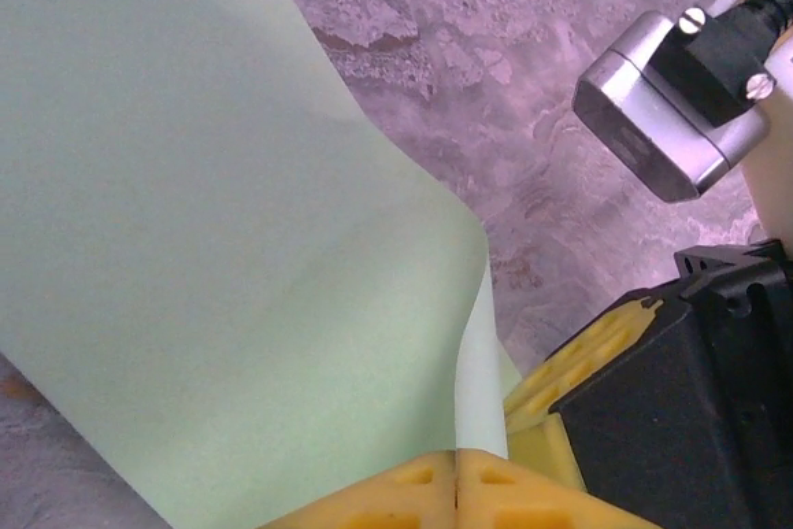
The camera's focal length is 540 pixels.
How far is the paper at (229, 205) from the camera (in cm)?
11.8
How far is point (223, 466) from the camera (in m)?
0.107
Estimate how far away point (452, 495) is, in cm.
7.4
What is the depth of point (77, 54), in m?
0.103
